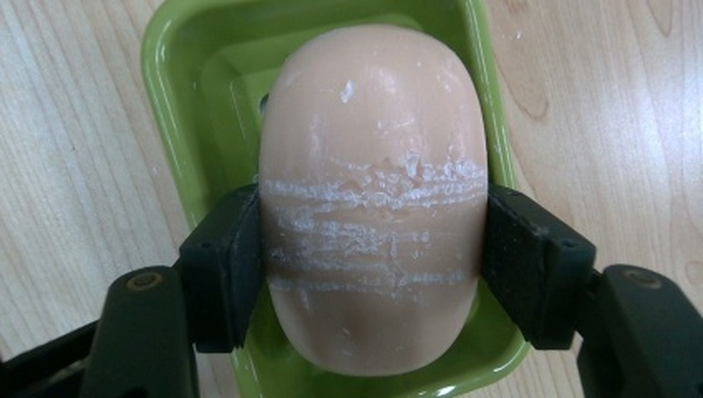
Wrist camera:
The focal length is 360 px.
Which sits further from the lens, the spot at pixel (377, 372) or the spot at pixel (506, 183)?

the spot at pixel (506, 183)

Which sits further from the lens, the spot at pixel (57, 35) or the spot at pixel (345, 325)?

the spot at pixel (57, 35)

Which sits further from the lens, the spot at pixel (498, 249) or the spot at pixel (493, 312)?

the spot at pixel (493, 312)

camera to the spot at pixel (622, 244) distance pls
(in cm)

15.4 centimeters

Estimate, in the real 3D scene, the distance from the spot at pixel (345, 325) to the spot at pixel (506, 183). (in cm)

6.3 centimeters

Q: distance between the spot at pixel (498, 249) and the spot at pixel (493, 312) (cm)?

4.9 centimeters

